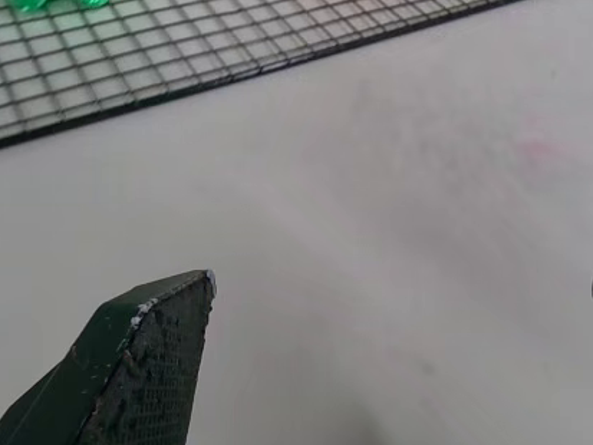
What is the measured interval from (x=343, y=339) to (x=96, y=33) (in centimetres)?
17.1

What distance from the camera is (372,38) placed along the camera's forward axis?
24.8 centimetres

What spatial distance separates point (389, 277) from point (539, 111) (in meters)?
0.109

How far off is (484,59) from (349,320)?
0.147m

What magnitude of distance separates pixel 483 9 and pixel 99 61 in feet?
0.573

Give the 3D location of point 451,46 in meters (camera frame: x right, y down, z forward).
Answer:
(0.068, -0.077, 0.247)

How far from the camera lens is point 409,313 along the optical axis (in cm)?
15.9

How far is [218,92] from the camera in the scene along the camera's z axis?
0.714 feet

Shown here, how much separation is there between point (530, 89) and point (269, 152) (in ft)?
0.381

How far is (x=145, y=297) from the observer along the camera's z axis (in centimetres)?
8.3

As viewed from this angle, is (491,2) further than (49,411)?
Yes

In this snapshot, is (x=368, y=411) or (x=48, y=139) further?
(x=48, y=139)

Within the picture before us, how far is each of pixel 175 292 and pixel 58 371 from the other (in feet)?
0.074

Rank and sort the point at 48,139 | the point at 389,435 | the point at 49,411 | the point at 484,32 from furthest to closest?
the point at 484,32 → the point at 48,139 → the point at 389,435 → the point at 49,411

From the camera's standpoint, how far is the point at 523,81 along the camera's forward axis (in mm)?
234

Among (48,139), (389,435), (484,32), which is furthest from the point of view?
(484,32)

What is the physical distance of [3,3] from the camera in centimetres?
25.6

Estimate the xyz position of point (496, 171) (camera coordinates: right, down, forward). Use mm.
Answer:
(72, -18, 200)

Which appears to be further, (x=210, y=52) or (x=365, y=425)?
(x=210, y=52)

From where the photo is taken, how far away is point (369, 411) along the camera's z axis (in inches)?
5.52

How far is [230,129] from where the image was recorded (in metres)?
0.205

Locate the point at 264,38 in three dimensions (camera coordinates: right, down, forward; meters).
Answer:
(-0.013, -0.078, 0.246)

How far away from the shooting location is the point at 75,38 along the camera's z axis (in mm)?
242
